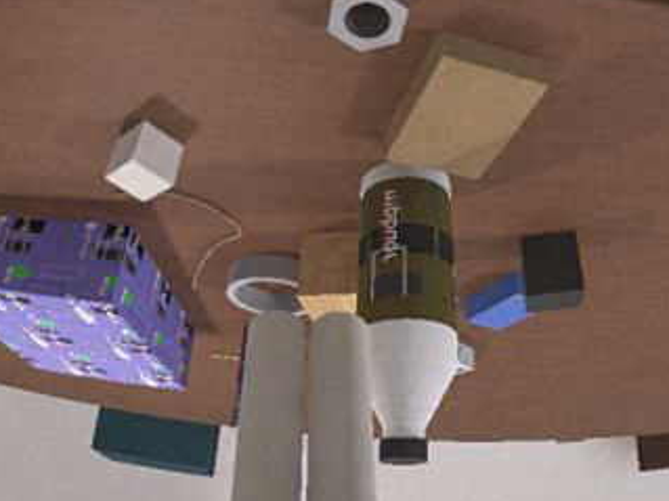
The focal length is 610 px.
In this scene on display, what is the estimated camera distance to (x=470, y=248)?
0.533 m

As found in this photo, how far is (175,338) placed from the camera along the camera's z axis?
674 millimetres

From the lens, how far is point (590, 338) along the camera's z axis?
727 mm

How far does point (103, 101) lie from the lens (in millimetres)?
387

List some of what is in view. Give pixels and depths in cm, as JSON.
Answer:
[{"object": "block", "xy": [550, 271], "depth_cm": 48.8}, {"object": "box", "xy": [464, 105], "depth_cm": 34.1}, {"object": "bottle", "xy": [407, 302], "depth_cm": 37.2}, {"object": "nut", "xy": [368, 24], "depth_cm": 30.9}, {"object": "cube", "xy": [143, 162], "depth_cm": 39.1}]

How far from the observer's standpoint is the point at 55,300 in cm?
50.3

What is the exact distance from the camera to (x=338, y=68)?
1.150ft
